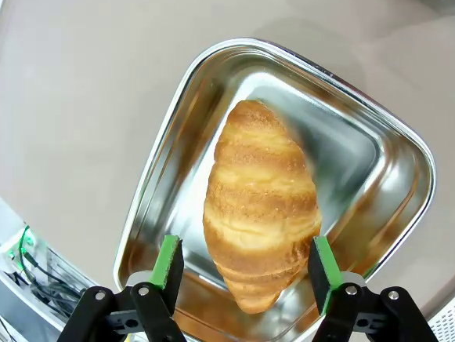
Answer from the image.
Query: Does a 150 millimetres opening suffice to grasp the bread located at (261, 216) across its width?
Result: yes
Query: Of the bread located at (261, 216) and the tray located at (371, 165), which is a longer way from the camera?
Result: tray
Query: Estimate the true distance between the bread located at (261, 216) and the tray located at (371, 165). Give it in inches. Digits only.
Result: 3.1
